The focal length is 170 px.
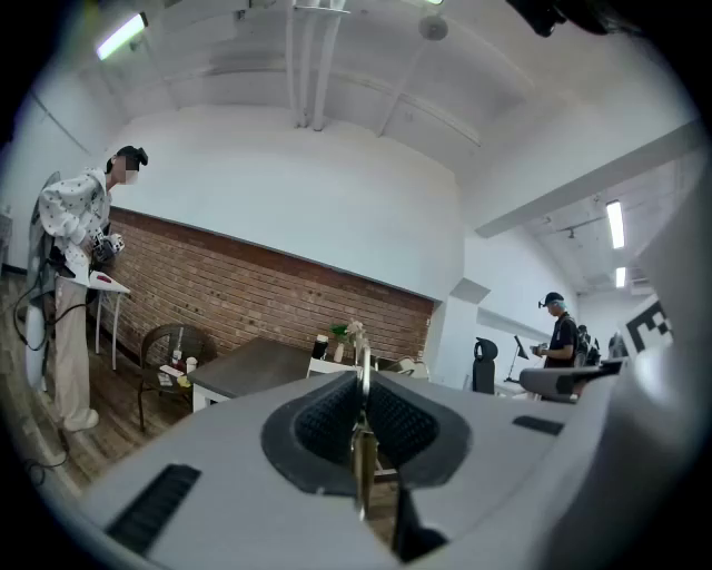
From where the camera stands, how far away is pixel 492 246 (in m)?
1.431

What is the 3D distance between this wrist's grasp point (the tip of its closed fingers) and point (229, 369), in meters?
0.760

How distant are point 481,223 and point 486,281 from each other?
0.540 m

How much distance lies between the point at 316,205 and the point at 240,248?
72.1 cm

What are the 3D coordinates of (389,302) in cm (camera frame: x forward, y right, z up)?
(145.2, 27.0, -14.7)

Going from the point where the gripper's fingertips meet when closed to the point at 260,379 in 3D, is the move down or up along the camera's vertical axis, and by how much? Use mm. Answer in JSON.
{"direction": "down", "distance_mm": 333}

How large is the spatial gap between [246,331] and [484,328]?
7.964ft

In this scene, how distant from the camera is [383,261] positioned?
1.329 meters

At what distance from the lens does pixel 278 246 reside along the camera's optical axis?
1.151m

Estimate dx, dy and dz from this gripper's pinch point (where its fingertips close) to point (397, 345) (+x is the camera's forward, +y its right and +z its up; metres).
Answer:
(1.309, 0.334, -0.481)

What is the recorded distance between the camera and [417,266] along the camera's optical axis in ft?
4.592

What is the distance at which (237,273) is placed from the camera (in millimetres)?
1173

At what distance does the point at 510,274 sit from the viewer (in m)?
1.678

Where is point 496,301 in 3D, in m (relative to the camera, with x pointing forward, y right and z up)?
(1.559, 1.533, -0.174)

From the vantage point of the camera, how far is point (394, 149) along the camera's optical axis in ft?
5.068

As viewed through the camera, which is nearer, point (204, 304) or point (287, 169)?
point (204, 304)

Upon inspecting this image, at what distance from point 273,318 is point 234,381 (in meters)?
0.752

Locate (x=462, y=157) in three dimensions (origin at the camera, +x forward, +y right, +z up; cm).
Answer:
(154.3, 124.7, 155.3)

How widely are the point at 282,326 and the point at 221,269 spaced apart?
691 mm

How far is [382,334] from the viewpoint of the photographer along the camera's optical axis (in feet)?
4.592

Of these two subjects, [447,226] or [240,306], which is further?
[447,226]

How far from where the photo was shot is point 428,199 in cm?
154.1

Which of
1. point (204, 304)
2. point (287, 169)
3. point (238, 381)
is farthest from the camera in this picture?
point (287, 169)

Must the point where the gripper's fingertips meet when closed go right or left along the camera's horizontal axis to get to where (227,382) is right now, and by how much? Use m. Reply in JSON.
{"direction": "left", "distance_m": 0.478}

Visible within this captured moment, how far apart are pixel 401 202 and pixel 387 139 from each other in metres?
0.902

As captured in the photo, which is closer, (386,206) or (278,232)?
(278,232)

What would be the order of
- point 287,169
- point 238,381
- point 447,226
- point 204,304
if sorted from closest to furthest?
point 238,381 < point 204,304 < point 287,169 < point 447,226
